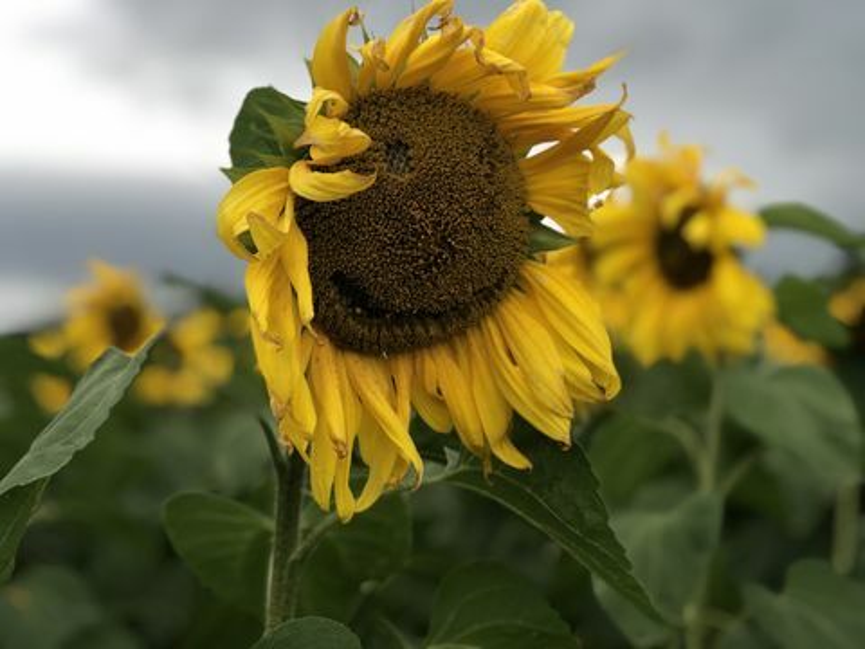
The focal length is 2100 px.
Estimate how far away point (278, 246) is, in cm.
99.3
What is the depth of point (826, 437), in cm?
165.2
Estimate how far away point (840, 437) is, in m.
1.65
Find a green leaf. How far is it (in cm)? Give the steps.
Position in the image: (561, 511)
Edge pixels: (473, 458), (660, 617)
Size in pixels = sqrt((660 - 473)**2 + (617 - 458)**2) = 245 px
True size ~ 12.2 cm
Distance from the camera = focal length * true size / size in pixels = 2100 * 12.2 / 245 = 104.6 cm
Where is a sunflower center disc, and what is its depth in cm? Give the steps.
Position in the image: (417, 226)
Edge pixels: (370, 352), (462, 101)
Size in pixels = sqrt((462 - 370)**2 + (352 - 101)**2) = 267 px
True size ~ 13.4 cm
Distance from the camera = focal length * true size / size in pixels = 2100 * 13.4 / 267 = 105.4 cm
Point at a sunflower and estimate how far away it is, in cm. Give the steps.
Position in the image: (680, 260)
Edge pixels: (662, 136), (709, 357)
Size in pixels = sqrt((709 - 662)**2 + (357 - 136)**2) = 226 px
True size ~ 21.0 cm
Distance from the camera = focal length * true size / size in pixels = 2100 * 21.0 / 226 = 195.1 cm
